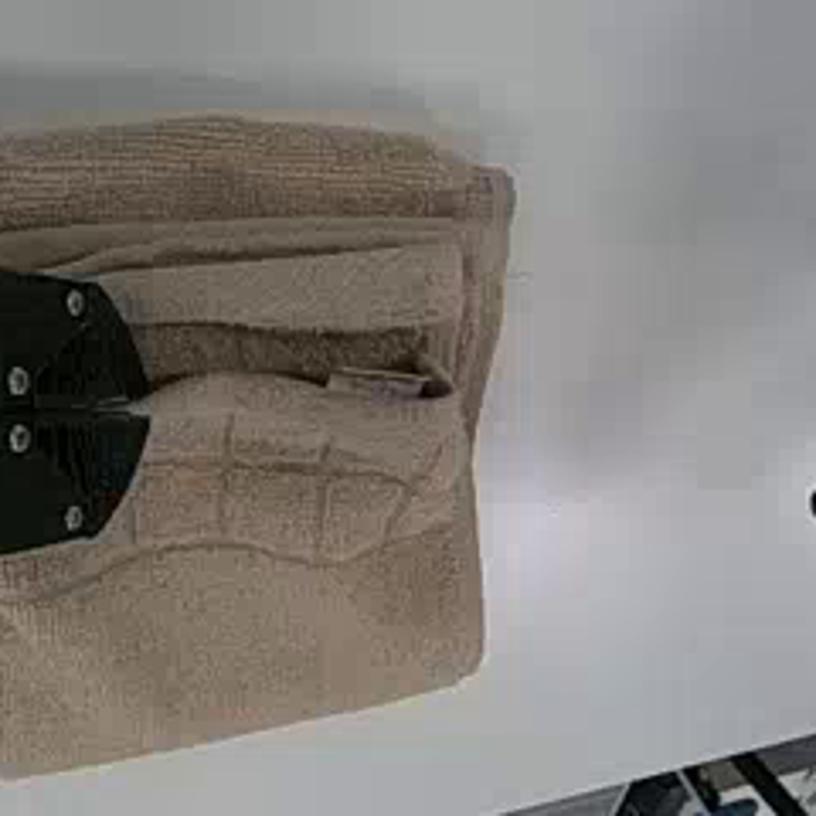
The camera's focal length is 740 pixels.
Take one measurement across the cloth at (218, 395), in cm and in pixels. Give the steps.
Real size ≈ 20.8 cm
Edges: (164, 122), (284, 723)
Size in pixels = √((284 - 164)² + (723 - 122)²) = 613 px
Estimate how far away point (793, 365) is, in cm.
34.9
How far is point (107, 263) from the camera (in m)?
0.209
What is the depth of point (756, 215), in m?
0.301
